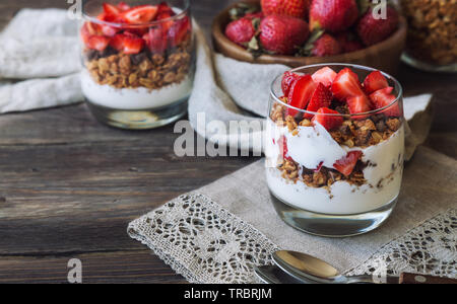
**How much jaw opening does the clear drinking glass @ x=320, y=157 require in centimeters?**
8 centimetres

**How much jaw opening does the whole strawberry @ x=282, y=33 require in centimeters?**
4 centimetres

**Of the sliced strawberry @ x=301, y=93 and the whole strawberry @ x=282, y=33, which sits deeper in the scene?**
the whole strawberry

